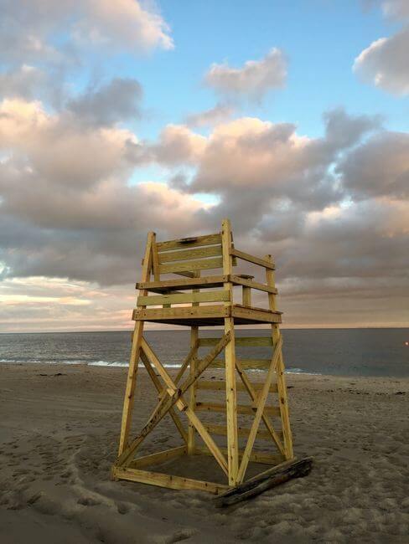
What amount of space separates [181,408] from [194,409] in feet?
5.35

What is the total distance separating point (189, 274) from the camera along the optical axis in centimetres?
727

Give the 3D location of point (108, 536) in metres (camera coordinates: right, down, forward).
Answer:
(-0.98, 2.71, 4.09)

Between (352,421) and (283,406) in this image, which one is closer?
(283,406)

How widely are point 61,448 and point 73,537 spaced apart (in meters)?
3.94

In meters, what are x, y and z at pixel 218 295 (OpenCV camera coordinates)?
(0.20, 0.33, 5.67)

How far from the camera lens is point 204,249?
19.8ft

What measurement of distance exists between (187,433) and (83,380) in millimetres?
14210

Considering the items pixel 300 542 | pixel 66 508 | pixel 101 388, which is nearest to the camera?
pixel 300 542

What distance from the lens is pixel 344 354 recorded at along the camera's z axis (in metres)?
75.6

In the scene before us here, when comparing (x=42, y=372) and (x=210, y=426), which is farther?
(x=42, y=372)

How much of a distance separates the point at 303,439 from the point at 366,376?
115ft

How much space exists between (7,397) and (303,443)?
10.5 meters

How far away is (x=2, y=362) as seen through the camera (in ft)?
139

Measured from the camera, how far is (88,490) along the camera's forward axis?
17.3 ft

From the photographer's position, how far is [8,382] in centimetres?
1827

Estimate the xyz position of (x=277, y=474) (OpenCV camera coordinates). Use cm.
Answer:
(102, 282, 557)

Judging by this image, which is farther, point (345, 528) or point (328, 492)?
point (328, 492)

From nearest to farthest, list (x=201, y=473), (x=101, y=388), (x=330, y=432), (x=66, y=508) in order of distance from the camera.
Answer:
(x=66, y=508) < (x=201, y=473) < (x=330, y=432) < (x=101, y=388)

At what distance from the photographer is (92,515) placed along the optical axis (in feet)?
14.9

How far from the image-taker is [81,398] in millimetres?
14461

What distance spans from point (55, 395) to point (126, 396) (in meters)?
10.1

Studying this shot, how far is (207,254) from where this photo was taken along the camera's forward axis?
6004 millimetres
